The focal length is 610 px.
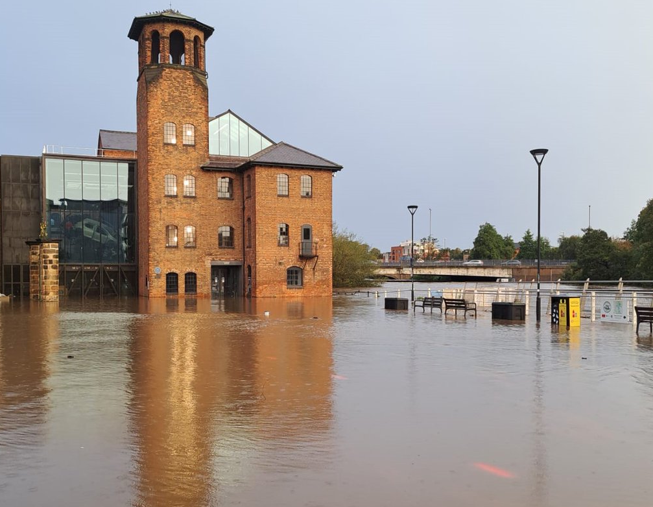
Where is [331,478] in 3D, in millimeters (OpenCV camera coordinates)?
(46, 2005, 5440)

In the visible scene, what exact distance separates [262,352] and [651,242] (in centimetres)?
5749

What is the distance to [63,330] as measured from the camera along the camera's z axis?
1852cm

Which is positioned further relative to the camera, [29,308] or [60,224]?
[60,224]

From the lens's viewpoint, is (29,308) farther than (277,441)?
Yes

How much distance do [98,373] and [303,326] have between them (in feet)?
31.9

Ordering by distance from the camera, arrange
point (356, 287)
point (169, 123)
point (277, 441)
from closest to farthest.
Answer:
1. point (277, 441)
2. point (169, 123)
3. point (356, 287)

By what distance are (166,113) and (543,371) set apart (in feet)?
120

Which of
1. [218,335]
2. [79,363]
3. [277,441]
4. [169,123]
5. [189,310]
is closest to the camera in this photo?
[277,441]

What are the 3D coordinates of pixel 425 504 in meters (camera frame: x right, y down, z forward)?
(0.79, 2.01, 4.88)

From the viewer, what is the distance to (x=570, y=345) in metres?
14.6

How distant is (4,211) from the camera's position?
42653 mm

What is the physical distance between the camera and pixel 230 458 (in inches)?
236

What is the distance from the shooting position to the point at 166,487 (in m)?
5.20

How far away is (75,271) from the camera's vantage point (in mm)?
43499

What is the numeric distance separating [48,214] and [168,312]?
70.1ft

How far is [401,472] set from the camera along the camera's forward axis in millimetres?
5572

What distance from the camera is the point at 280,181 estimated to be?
42720 millimetres

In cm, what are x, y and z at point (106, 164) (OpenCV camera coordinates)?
(-1617, -656, 4454)

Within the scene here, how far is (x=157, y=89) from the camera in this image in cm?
4174

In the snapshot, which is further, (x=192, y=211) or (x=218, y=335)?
(x=192, y=211)

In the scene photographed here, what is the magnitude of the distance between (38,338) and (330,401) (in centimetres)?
1093

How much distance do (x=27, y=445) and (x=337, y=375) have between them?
5298 millimetres
